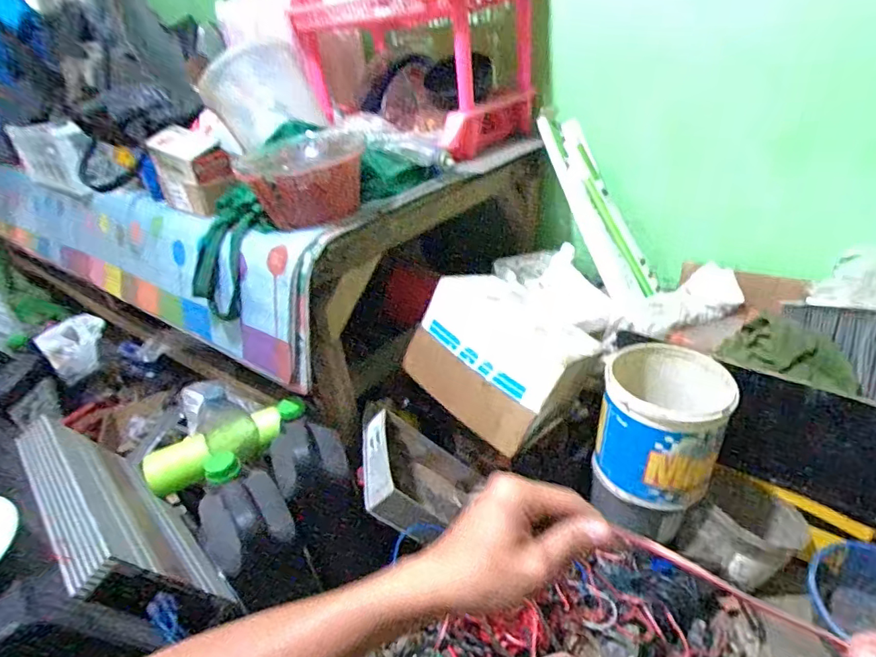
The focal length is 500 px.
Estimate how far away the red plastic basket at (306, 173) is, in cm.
81.0
